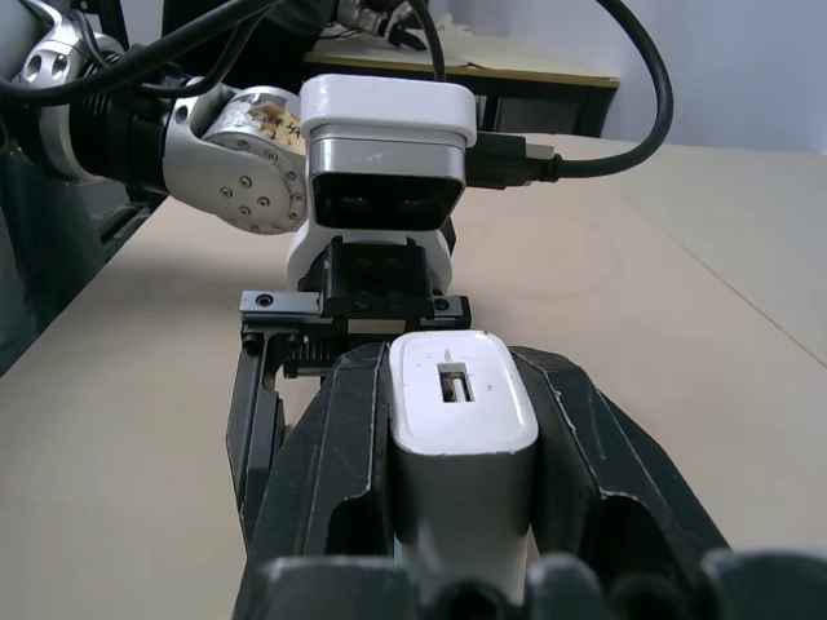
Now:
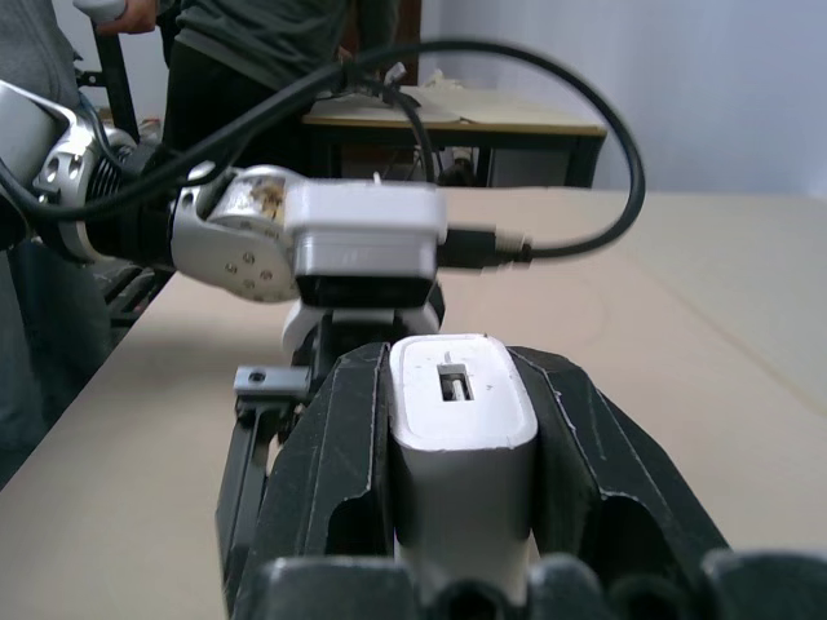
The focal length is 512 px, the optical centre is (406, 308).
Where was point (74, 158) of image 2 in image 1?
[58, 57]
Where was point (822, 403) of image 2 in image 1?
out of view
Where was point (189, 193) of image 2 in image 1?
[183, 105]
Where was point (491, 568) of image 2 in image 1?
moved
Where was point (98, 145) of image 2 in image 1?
[86, 46]
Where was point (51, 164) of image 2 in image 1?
[32, 63]
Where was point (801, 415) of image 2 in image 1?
[809, 363]
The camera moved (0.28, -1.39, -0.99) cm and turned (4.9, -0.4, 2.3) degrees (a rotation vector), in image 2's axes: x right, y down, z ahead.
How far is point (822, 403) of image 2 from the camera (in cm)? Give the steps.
In image 1: out of view, so can't triangulate
Depth ≈ 27.4 cm
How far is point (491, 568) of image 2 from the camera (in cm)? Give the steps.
In image 1: it moved, so can't triangulate
Depth ≈ 7.9 cm
